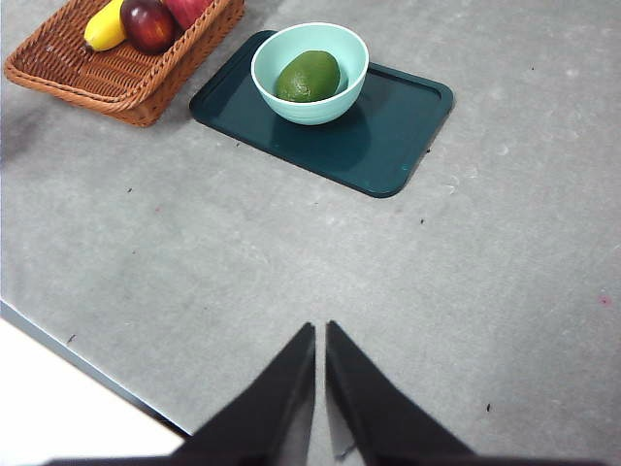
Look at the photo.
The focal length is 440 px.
Guess how far the dark-green avocado @ column 309, row 77 is from the lens. Roughly is fine. Don't use digits. Answer: four hundred forty-three millimetres
Guess how far the point at column 290, row 175 is from the lens. Roughly is fine. Don't use digits. Answer: four hundred fifty-one millimetres
Guess how far the teal bowl @ column 335, row 106 is from the lens. Roughly is fine. Don't use digits. Answer: four hundred twenty-seven millimetres
Guess how far the point at column 515, row 275 is from the lens. Roughly is fine. Don't use digits. Answer: three hundred seventy-five millimetres
